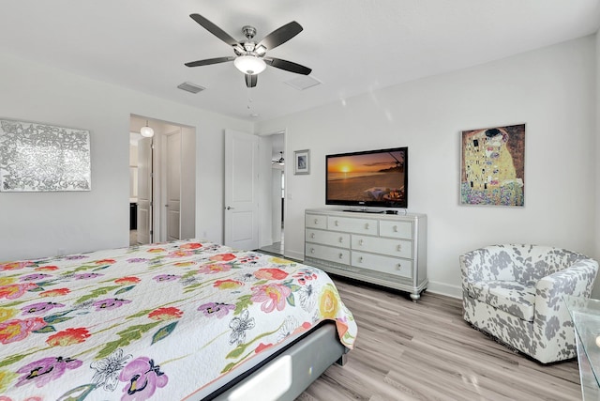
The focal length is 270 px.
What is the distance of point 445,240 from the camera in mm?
3145

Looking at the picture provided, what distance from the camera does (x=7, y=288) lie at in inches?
57.6

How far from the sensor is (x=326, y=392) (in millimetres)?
1648

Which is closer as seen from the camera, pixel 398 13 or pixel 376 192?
pixel 398 13

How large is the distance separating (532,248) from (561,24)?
1920 millimetres

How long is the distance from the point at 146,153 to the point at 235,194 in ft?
7.82

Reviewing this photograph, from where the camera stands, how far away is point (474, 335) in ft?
7.41

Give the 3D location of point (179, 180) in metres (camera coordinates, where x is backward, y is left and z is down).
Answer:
(-5.08, 2.29, -0.37)

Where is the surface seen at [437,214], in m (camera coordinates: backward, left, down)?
(-3.20, -1.64, 0.17)

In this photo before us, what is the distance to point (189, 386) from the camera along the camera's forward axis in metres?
1.01

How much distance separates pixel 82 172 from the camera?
330 centimetres

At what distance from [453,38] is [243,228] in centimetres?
410

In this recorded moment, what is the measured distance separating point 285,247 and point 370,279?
1.95m

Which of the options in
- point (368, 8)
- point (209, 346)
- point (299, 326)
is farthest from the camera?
point (368, 8)

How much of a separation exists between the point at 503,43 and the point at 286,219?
364cm

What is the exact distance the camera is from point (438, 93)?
3.17 metres

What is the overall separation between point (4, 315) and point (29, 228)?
256cm

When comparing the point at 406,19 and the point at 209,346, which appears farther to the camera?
the point at 406,19

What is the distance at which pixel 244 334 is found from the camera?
122 cm

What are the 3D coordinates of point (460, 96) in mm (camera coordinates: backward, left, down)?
(-3027, -1817, -1176)

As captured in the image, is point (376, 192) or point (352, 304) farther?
point (376, 192)

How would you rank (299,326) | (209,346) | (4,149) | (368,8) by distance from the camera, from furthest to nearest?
(4,149) > (368,8) > (299,326) > (209,346)

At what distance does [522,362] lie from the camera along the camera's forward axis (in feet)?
6.31
